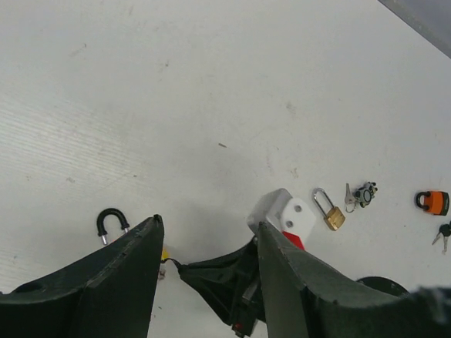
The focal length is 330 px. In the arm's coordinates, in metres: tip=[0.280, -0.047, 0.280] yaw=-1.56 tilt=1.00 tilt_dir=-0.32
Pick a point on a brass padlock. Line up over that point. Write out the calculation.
Brass padlock: pixel (334, 216)
Where the gripper would land: (114, 209)
Gap right in the image ~ 0.334 m
Gap up in the image ~ -0.012 m
Image right, in the arm's axes = (cos(yaw), sin(yaw)) = (cos(-1.56), sin(-1.56)) = (0.011, -1.000)
Image up, in the arm's axes = (-sin(yaw), cos(yaw)) = (1.000, 0.011)
Move = gap right * image right + gap up * image up = 0.334 * (0.011, -1.000) + (-0.012) * (1.000, 0.011) = (-0.008, -0.334) m
Goal = tip + move = (0.280, -0.047) + (-0.008, -0.334) = (0.272, -0.381) m
Length of the move = sqrt((-0.008)**2 + (-0.334)**2) = 0.334 m
Lined up before moving (within 0.02 m)? 0.334 >= 0.02, so no
